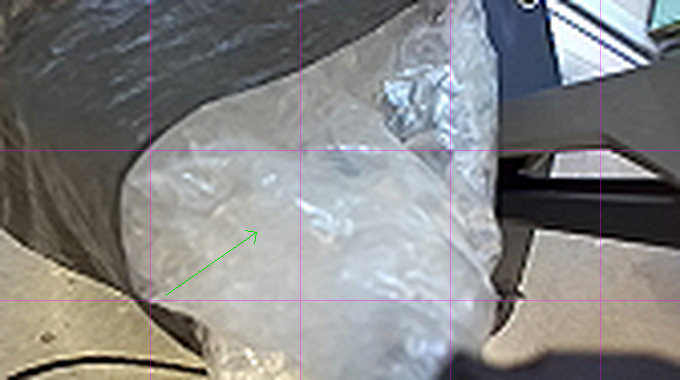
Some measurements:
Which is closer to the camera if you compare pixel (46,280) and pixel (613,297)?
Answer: pixel (46,280)
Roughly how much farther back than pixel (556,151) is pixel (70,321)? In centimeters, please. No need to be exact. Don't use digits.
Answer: thirty-nine centimetres
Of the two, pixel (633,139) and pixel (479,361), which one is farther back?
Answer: pixel (633,139)
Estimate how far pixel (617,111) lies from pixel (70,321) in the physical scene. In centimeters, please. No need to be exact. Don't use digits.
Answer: seventy-two centimetres
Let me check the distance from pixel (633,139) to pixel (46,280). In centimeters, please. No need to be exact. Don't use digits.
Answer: seventy-two centimetres
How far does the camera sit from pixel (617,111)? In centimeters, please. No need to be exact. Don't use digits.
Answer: seventeen centimetres
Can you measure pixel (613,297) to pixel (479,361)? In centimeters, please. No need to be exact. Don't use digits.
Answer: one hundred twenty-five centimetres
